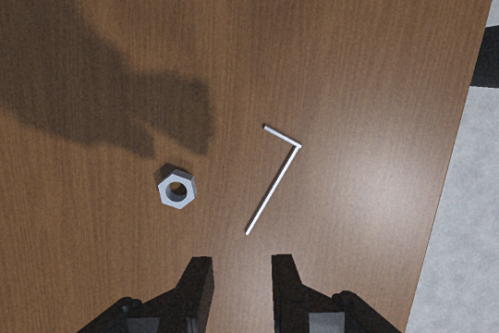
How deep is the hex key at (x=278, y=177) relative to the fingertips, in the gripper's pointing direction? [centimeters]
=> 7.8 cm
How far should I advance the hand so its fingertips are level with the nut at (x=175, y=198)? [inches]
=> 2.9 in
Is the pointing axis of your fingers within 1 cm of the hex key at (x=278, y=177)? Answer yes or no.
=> No
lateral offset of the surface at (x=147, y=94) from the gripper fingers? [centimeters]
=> Left by 5.7 cm
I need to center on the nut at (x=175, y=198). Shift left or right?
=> Left
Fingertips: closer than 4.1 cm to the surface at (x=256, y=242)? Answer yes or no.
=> No
